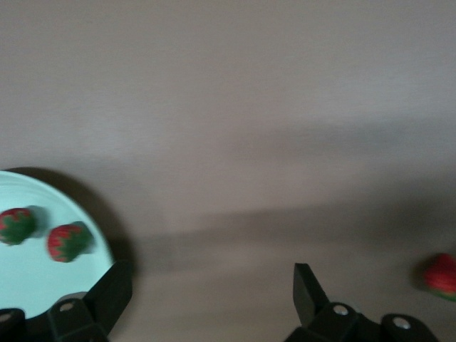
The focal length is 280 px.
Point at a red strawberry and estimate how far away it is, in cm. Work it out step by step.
Location: (68, 240)
Edge pixels: (69, 224), (69, 261)
Size in the image = 261 - 224 = 37 px
True size ≈ 3.0 cm
Distance from the camera = focal length × true size / size in the image = 280 × 3.0 / 37 = 22.7 cm
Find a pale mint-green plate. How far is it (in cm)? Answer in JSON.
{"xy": [35, 281], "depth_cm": 25.8}
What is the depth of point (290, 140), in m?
0.243
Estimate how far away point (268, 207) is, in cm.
25.1
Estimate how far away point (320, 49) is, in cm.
23.3
